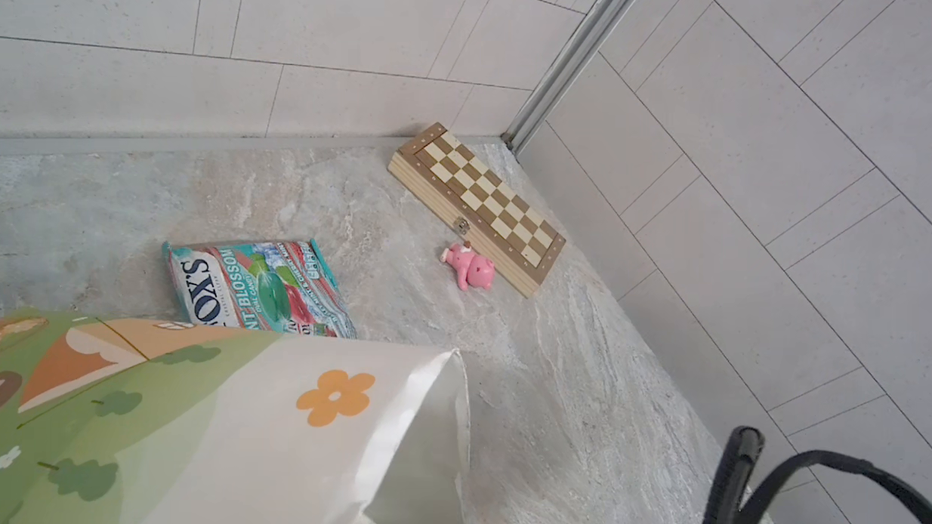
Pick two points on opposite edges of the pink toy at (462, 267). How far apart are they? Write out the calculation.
Actual span ≈ 7.0 cm
Opposite edges: (441, 255), (492, 283)
Span in pixels = √((492 - 441)² + (283 - 255)²) = 58 px
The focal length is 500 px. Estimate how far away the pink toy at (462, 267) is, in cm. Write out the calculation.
Distance = focal length · actual span / span in pixels = 500 · 7.0 / 58 = 60.3 cm
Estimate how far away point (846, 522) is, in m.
0.673
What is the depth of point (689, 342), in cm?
76.8
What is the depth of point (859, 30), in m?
0.565
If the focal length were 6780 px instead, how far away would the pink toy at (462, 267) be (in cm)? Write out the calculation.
Distance = focal length · actual span / span in pixels = 6780 · 7.0 / 58 = 818.3 cm
